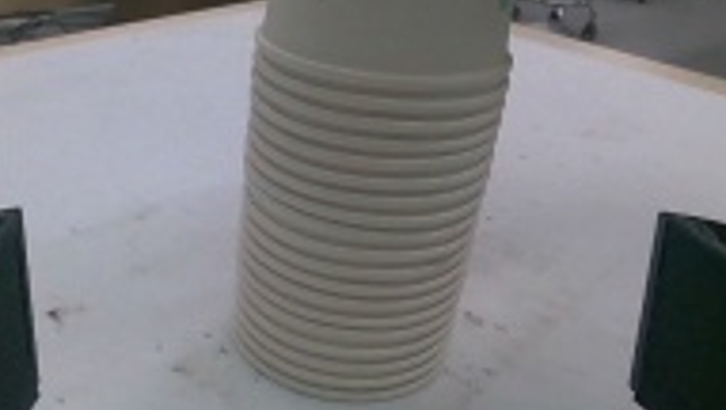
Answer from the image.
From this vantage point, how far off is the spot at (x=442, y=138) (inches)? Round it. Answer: It's about 9 inches away.
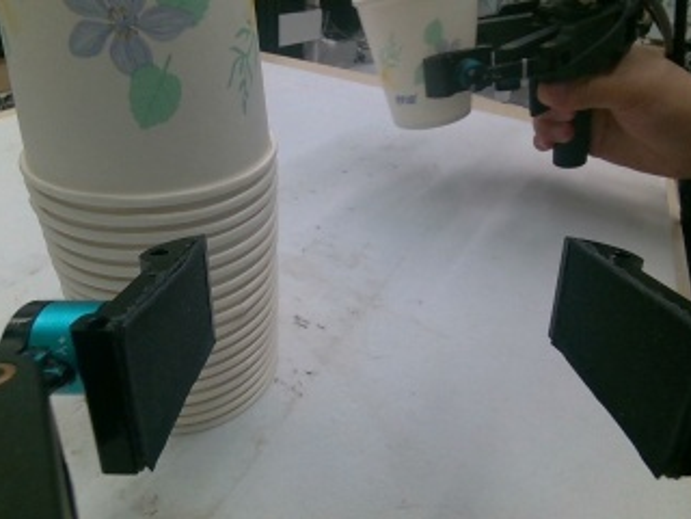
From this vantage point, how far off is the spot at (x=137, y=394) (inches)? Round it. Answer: It's about 3 inches away.
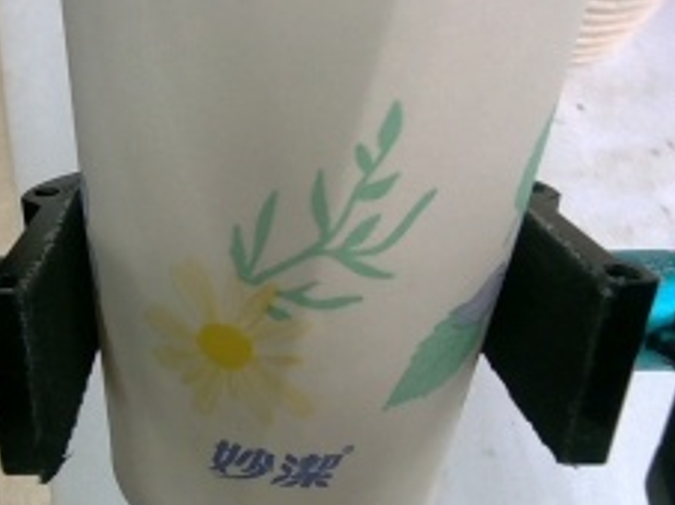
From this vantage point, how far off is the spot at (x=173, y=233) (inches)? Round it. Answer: It's about 3 inches away.
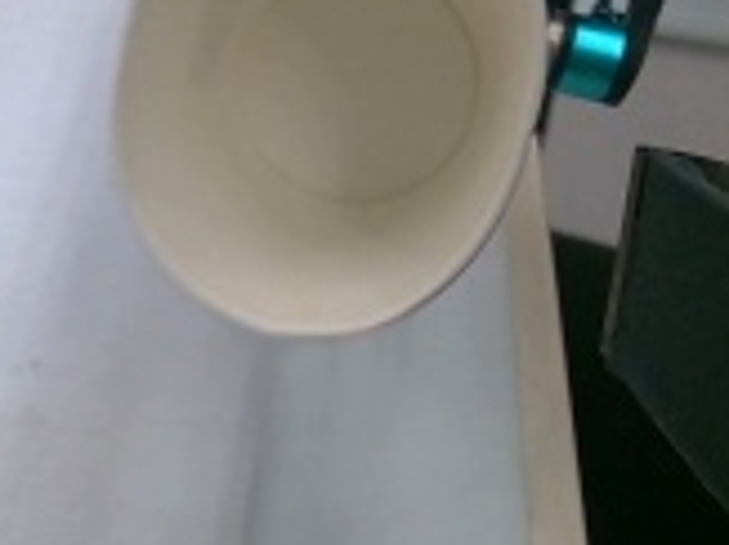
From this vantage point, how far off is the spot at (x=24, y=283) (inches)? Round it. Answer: It's about 10 inches away.
